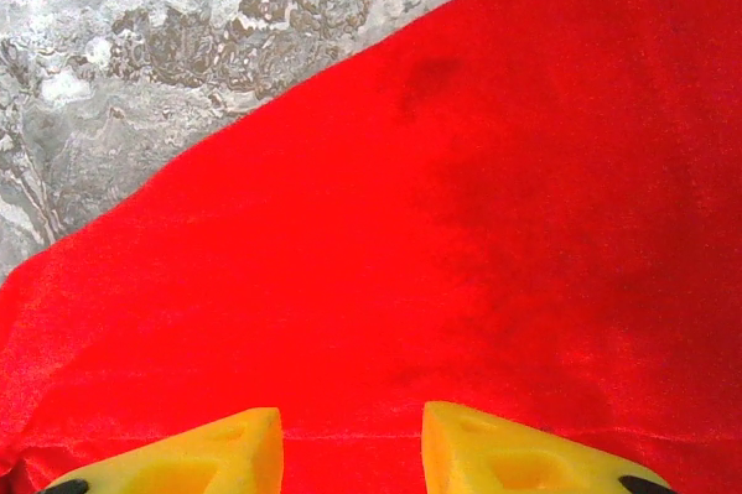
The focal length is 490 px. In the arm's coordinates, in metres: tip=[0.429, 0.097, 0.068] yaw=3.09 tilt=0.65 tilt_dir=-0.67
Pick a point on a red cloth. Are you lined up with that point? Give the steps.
Red cloth: pixel (484, 216)
Spot straight below the gripper: (443, 358)
Error right in the picture ~ 0.012 m
Error up in the picture ~ 0.040 m
Picture right, in the arm's axes = (cos(yaw), sin(yaw)) = (cos(3.09), sin(3.09)) = (-0.999, 0.052)
Picture up, in the arm's axes = (-sin(yaw), cos(yaw)) = (-0.052, -0.999)
Move = error right * picture right + error up * picture up = 0.012 * (-0.999, 0.052) + 0.040 * (-0.052, -0.999) = (-0.014, -0.039) m
Target = tip + move = (0.429, 0.097) + (-0.014, -0.039) = (0.415, 0.058) m
Distance to move = sqrt((-0.014)**2 + (-0.039)**2) = 0.041 m
Lined up (within 0.02 m)? 0.041 >= 0.02, so no
